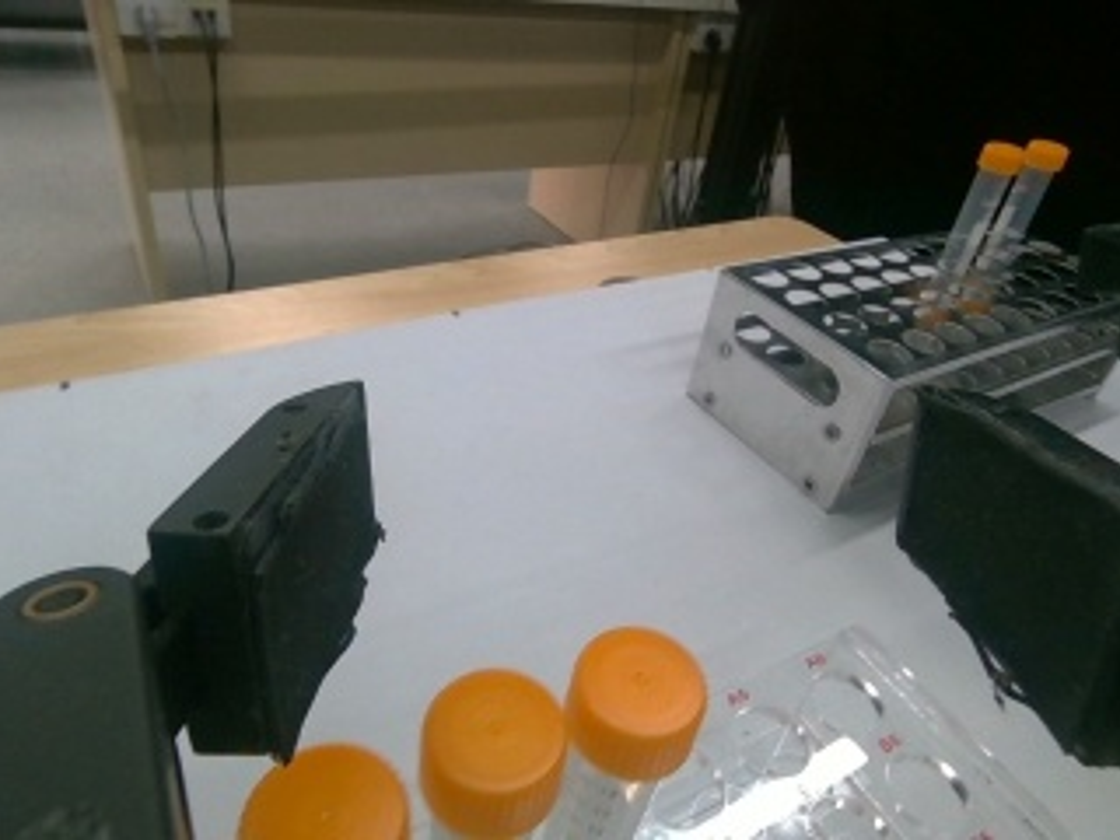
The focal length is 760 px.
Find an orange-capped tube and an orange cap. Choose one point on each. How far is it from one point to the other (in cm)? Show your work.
Orange-capped tube: pixel (495, 722), depth ≈ 10.7 cm
Orange cap: pixel (327, 796), depth ≈ 9.5 cm
Offset across the image ≈ 2.1 cm
Depth offset = 10.7 − 9.5 = 1.2 cm
Straight-line distance = √(offset across the image² + depth offset²) = √(2.1² + 1.2²) = 2.4 cm
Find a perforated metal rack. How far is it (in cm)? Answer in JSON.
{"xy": [820, 344], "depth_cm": 32.3}
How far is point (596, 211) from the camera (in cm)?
215.8
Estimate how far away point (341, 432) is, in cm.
8.9
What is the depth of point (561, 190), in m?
2.327
